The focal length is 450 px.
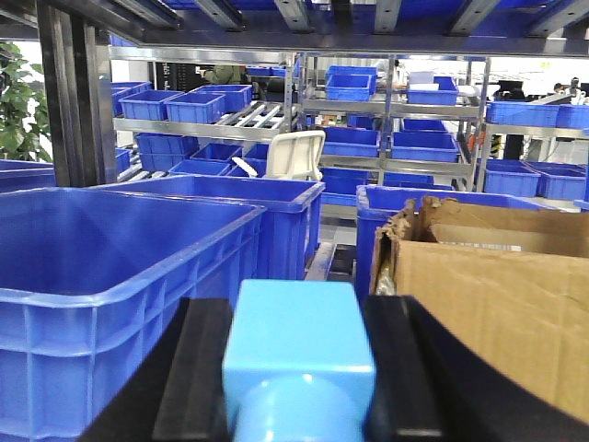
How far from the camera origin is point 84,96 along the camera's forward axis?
0.84 meters

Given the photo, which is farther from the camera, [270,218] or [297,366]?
[270,218]

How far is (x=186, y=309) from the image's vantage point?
107 mm

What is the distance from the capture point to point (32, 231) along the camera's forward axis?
63.2cm

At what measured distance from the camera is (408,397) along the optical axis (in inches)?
3.16

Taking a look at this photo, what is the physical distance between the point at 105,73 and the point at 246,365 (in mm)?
924

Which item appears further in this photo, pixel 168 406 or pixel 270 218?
pixel 270 218

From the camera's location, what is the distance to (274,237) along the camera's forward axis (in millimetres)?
675

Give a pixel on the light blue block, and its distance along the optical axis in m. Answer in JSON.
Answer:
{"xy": [300, 340], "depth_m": 0.093}

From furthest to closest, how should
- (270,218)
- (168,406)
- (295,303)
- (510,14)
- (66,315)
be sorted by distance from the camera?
(510,14), (270,218), (66,315), (295,303), (168,406)

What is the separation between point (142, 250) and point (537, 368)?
0.55 metres

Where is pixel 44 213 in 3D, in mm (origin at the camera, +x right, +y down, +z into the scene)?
(-353, 9, 653)

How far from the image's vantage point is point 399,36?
0.87 m

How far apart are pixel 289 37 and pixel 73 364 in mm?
761

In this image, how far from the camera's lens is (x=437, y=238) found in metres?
0.58

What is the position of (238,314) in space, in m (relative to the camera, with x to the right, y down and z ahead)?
(-0.012, 0.024, 0.101)

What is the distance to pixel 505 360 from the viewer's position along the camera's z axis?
1.079ft
